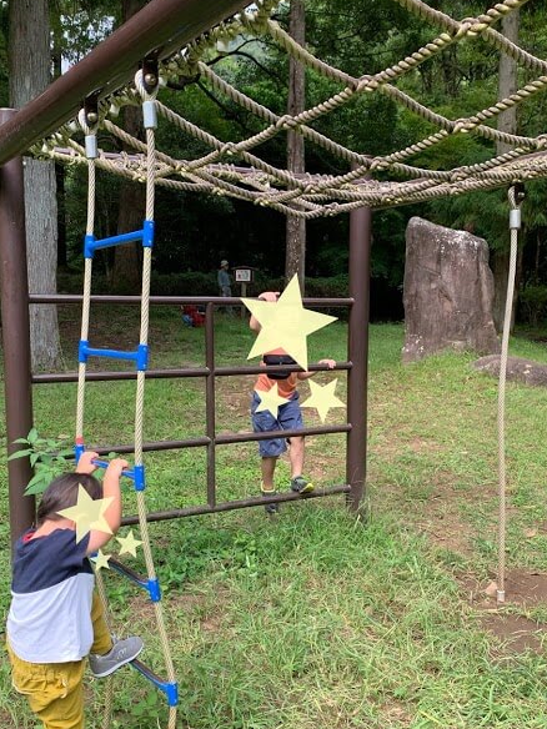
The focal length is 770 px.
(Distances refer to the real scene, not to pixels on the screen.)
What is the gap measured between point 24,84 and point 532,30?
397 inches

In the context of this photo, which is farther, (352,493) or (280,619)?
(352,493)

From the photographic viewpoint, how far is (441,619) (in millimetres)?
2766

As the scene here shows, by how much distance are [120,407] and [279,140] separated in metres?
11.6

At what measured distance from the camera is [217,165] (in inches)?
135

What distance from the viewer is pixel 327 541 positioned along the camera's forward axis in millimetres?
3460

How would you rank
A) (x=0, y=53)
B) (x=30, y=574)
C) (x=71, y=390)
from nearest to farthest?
1. (x=30, y=574)
2. (x=71, y=390)
3. (x=0, y=53)

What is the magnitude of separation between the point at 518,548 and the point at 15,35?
709 centimetres

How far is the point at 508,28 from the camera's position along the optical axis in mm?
11496

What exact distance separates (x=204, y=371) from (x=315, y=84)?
54.1 feet

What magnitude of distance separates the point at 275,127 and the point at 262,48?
57.9 feet

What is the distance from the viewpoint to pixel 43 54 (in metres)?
8.06

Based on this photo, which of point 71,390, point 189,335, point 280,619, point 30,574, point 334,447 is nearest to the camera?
point 30,574

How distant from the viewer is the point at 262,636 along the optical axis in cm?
257

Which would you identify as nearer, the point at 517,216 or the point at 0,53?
the point at 517,216

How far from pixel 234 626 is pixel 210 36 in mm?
1910

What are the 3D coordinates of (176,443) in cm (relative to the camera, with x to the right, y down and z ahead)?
(-40, 33, 317)

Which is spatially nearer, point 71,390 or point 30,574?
point 30,574

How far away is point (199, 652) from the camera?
8.18 feet

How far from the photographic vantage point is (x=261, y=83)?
1871cm

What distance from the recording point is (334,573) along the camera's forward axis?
314cm

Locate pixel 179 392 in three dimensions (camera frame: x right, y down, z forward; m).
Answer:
(-0.93, 0.28, 7.56)

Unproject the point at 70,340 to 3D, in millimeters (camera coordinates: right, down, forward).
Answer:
(-2954, -348, 11211)
